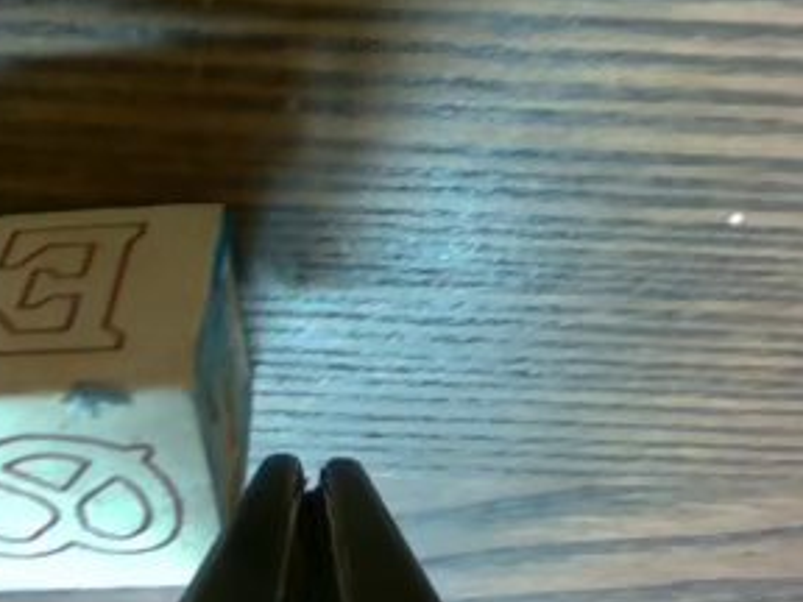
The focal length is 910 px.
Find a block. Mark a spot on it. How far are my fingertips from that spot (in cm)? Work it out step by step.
Where the fingertips would meet: pixel (305, 506), depth ≈ 9.5 cm
Block: pixel (57, 391), depth ≈ 8.0 cm
Forward = object depth - fingertip depth = 8.0 - 9.5 = -1.5 cm
Right of the fingertips ≈ -2.2 cm
Down from the fingertips ≈ -1.6 cm
Straight-line distance = sqrt(forward^2 + right^2 + down^2) = sqrt((-1.5)^2 + (-2.2)^2 + (-1.6)^2) = 3.1 cm
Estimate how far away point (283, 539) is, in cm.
7.4
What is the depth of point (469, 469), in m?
0.128
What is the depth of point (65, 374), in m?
0.082
